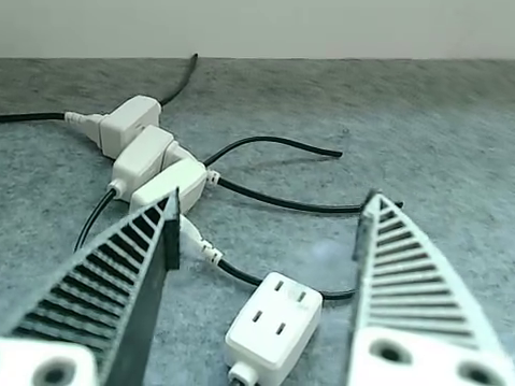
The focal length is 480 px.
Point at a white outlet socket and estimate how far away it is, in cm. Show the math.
Location: (275, 323)
Endpoints: (238, 314), (302, 352)
Span in the image = sqrt((302 - 238)**2 + (352 - 314)**2) = 74 px
Real span ~ 3.3 cm
Depth = focal length * real span / span in the image = 480 * 3.3 / 74 = 21.4 cm
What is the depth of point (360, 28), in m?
0.512
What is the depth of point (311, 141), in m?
0.386
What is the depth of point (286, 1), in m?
0.477
